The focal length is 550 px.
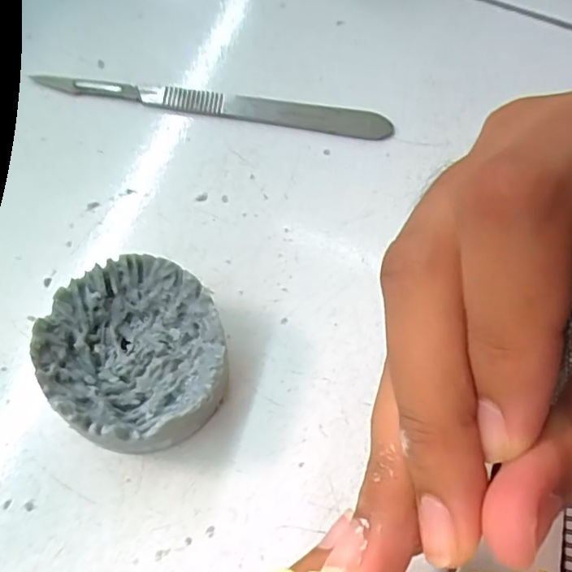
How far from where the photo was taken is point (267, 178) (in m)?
0.21

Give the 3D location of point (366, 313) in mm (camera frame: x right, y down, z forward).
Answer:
(28, 9, 190)

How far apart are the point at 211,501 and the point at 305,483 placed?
2.8cm

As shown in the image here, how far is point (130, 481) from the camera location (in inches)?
6.27

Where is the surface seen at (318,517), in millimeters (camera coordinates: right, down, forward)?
(10, 68, 161)

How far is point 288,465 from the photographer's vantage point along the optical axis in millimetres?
166

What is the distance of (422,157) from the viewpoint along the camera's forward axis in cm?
22.2

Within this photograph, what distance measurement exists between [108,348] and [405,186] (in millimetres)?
125

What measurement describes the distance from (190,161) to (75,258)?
5.5cm

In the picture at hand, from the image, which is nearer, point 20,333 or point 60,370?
point 60,370

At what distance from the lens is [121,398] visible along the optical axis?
0.16 metres

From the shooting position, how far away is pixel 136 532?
0.15 metres

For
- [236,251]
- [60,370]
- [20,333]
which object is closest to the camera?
[60,370]

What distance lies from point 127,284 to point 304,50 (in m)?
0.24

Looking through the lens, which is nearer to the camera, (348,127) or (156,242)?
(156,242)

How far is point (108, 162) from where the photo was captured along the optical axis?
20.1 cm

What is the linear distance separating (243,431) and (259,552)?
34 mm

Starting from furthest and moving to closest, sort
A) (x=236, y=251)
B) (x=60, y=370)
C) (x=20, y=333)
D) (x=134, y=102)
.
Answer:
1. (x=134, y=102)
2. (x=236, y=251)
3. (x=20, y=333)
4. (x=60, y=370)

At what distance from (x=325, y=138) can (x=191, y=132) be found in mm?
52

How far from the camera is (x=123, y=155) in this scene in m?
0.20

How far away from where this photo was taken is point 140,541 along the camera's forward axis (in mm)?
152

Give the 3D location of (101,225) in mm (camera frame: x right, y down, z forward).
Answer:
(-64, -21, 191)

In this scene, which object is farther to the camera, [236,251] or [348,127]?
[348,127]
